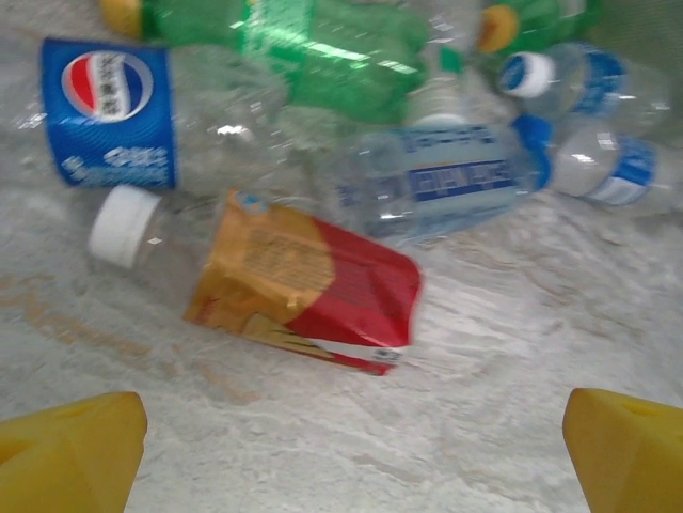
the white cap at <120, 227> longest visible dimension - 2.9 cm
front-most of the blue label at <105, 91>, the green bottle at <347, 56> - the blue label
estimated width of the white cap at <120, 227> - 1.7 cm
